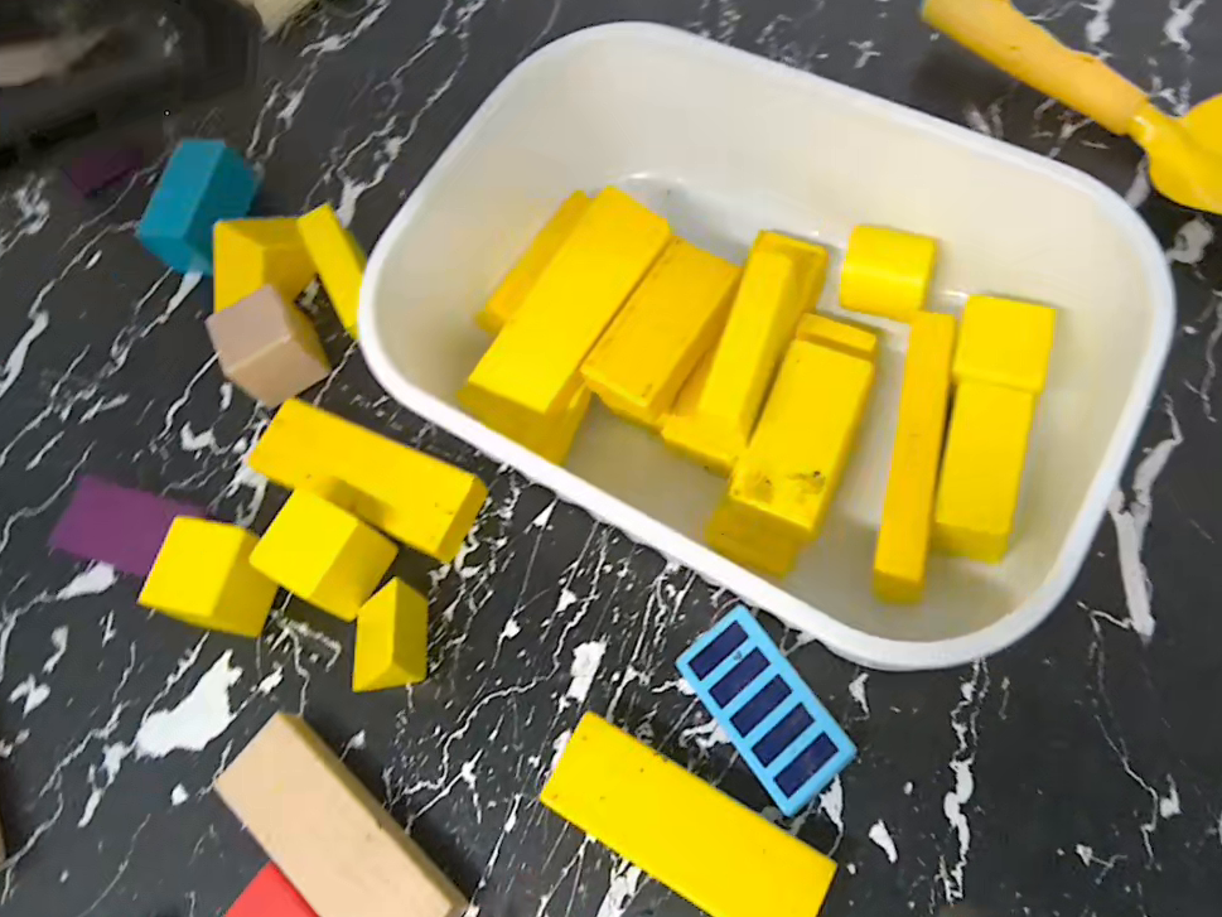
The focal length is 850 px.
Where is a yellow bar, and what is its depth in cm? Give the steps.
Location: (705, 846)
Edge pixels: (559, 759), (815, 916)
Apparent size = √((815 − 559)² + (916 − 759)²) = 300 px
Real size ≈ 9.0 cm
Depth = focal length × real size ÷ apparent size = 850 × 9.0 ÷ 300 = 25.5 cm
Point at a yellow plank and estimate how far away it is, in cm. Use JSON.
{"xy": [419, 500], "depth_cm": 31.1}
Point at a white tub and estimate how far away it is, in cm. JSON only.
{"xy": [738, 141], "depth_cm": 33.4}
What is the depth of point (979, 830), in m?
0.26
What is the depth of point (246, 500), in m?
0.34
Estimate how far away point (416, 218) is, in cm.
29.7
